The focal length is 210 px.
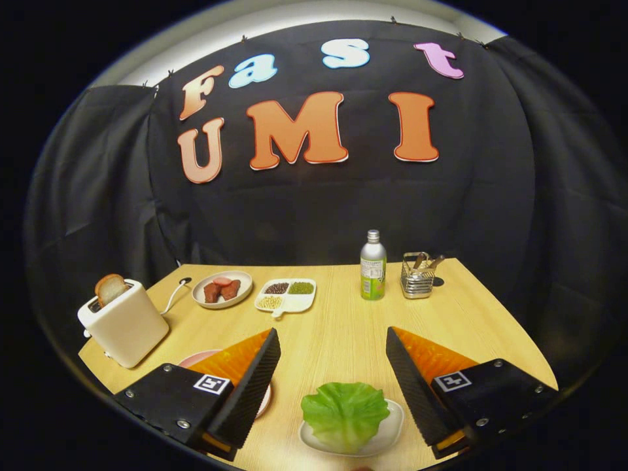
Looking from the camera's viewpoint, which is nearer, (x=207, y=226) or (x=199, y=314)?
(x=199, y=314)

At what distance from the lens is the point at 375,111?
23.13 inches

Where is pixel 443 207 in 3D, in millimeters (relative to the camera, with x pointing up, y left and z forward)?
(117, -438, 631)

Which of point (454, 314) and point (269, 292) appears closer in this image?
point (454, 314)

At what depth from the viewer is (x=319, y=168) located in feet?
2.33

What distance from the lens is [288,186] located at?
0.77m

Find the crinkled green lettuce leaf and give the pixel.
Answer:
(345, 412)

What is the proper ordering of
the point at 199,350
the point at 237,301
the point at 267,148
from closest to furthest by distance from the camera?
the point at 199,350 < the point at 237,301 < the point at 267,148

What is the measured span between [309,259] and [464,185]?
66.3cm

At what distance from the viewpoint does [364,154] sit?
652 mm

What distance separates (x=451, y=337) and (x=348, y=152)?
0.67m

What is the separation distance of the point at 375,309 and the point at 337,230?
1.261ft

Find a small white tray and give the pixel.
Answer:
(394, 428)

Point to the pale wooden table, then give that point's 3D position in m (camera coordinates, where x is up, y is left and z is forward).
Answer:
(341, 327), at (-0.225, -0.055, 0.417)

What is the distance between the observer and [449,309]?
0.40 metres

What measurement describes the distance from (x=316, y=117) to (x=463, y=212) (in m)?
0.64

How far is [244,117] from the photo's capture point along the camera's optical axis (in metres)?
0.71

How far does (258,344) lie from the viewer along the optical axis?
0.375ft

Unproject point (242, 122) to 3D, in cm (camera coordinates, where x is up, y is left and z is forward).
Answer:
(52.6, 30.0, 72.2)

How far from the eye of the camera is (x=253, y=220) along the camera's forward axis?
86.6cm
